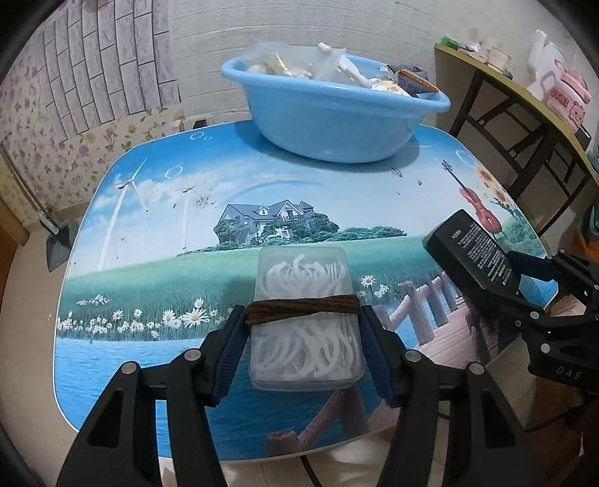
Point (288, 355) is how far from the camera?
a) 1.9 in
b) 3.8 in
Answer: b
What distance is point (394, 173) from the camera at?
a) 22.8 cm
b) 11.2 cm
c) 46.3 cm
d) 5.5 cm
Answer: a
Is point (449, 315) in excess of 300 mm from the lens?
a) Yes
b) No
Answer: b
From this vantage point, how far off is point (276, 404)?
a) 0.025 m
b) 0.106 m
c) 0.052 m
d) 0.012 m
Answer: b
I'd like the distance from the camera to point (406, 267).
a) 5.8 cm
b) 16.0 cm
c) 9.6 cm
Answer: b
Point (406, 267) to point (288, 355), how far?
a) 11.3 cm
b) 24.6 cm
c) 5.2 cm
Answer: a
